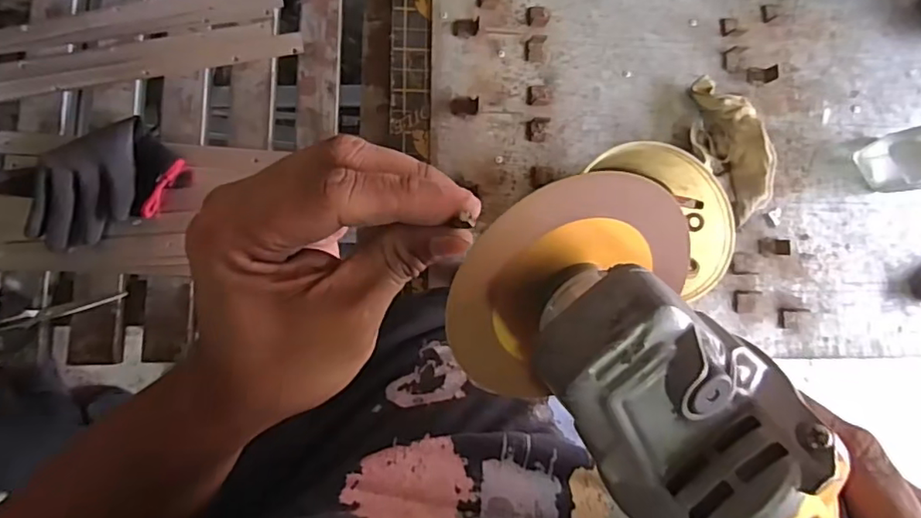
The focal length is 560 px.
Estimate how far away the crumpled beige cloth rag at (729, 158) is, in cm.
67.4
